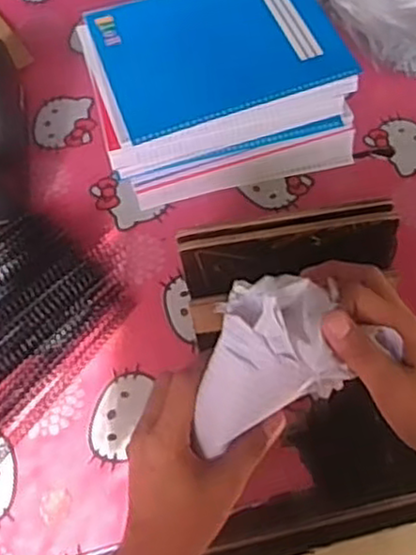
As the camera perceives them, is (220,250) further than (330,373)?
Yes

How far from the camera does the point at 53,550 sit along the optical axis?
0.639m

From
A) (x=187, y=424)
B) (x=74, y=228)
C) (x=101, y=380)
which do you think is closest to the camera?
(x=187, y=424)

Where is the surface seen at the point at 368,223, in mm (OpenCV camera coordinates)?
(146, -50, 618)

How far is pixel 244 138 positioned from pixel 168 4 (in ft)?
0.625

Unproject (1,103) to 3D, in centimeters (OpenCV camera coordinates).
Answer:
(-23.3, -19.8, 78.7)

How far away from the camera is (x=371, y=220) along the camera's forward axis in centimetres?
61.8

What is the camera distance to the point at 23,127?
0.822 metres

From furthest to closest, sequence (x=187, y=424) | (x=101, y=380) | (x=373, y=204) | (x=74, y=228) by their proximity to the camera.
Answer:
(x=74, y=228), (x=101, y=380), (x=373, y=204), (x=187, y=424)

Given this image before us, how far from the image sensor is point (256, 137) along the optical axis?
732mm

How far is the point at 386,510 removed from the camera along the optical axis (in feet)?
1.957

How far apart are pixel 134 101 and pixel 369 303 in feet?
1.234

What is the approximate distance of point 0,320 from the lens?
0.707m

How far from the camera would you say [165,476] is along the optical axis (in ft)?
1.576

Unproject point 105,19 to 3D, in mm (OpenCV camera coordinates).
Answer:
(-117, -293, 767)

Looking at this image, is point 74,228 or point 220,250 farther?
point 74,228

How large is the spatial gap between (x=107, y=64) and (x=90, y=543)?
1.514ft

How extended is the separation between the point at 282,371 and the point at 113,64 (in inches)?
16.69

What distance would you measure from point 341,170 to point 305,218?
19.3 centimetres

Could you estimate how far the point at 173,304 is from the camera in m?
0.728

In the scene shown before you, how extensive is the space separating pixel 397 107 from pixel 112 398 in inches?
18.82

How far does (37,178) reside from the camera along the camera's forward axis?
0.815 meters
